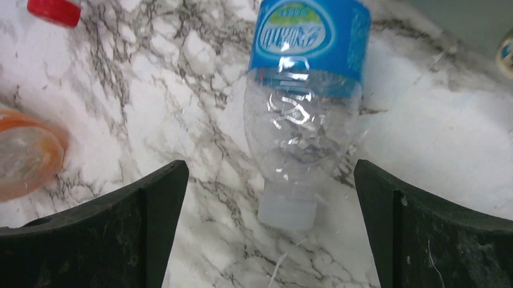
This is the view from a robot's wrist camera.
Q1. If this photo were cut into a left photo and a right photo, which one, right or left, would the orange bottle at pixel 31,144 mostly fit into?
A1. Left

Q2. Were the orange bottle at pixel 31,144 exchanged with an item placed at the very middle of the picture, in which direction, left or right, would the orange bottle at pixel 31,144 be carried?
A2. Right

